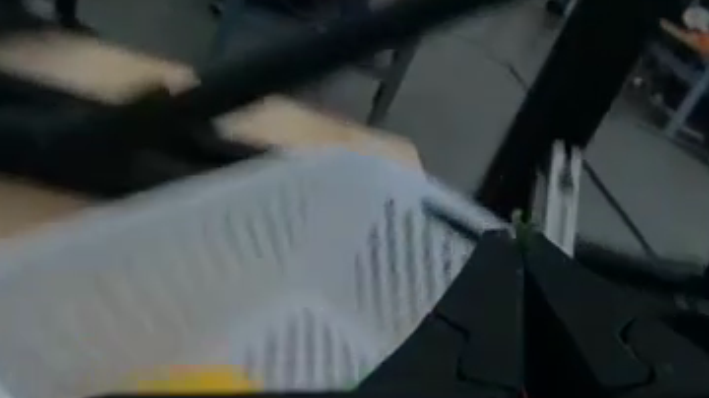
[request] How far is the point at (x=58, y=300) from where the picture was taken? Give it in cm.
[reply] Estimated at 18.5 centimetres.
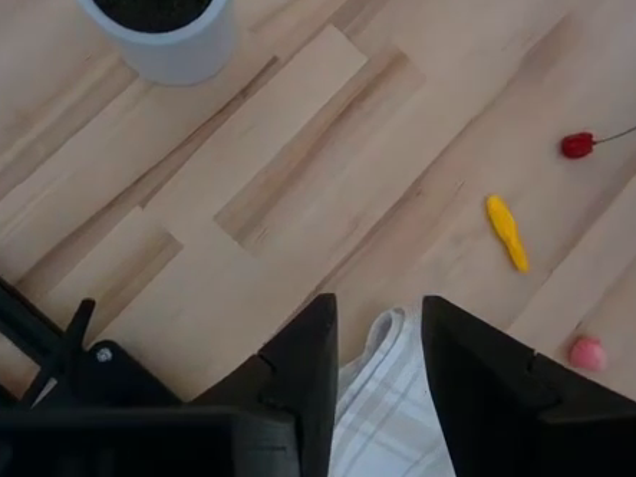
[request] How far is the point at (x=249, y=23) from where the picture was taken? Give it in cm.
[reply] Estimated at 36.4 centimetres.
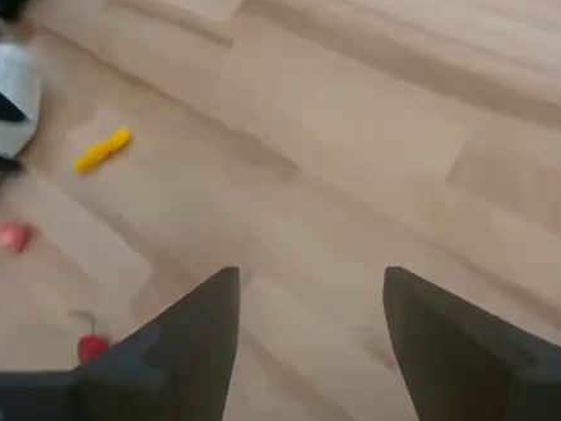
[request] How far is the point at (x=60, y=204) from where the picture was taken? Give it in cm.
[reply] Estimated at 41.2 centimetres.
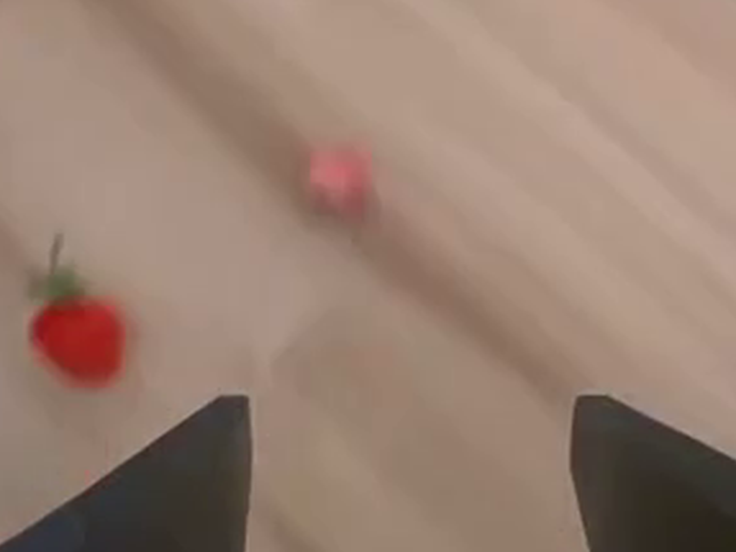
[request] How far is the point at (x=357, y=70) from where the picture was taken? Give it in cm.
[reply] Estimated at 44.2 centimetres.
